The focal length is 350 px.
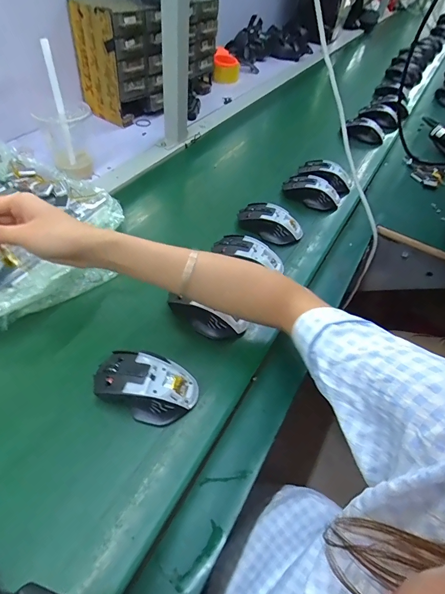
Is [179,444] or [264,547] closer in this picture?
[179,444]

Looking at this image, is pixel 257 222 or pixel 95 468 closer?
pixel 257 222

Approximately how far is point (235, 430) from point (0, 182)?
1.771ft

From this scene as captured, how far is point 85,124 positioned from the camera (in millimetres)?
901

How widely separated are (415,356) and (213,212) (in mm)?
743

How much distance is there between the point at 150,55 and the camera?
79.5 centimetres

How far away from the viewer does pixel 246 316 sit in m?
0.407

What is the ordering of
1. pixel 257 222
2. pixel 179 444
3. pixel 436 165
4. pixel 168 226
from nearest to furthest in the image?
pixel 179 444 < pixel 257 222 < pixel 436 165 < pixel 168 226

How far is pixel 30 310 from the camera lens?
1.516 ft

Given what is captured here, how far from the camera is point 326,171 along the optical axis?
72.8 centimetres

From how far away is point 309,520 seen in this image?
433 mm

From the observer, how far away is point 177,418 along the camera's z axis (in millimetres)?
392

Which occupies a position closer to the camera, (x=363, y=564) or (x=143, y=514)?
(x=363, y=564)

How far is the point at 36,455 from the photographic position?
2.124ft

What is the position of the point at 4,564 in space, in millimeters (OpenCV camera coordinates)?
(-367, 450, 588)

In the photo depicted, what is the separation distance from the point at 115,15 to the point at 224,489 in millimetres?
839

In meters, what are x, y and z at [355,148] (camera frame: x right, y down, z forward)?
(0.335, -0.375, 0.881)

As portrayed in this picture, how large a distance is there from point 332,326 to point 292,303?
0.199 feet

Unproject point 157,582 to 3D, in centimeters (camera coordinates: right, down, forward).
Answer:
(-5.4, 23.9, 29.3)

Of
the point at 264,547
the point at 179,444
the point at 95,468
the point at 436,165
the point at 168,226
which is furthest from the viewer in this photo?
the point at 168,226

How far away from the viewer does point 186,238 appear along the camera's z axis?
1.026 m

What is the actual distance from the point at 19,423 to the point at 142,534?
1.428 ft

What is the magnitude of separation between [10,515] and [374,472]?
63.8 cm
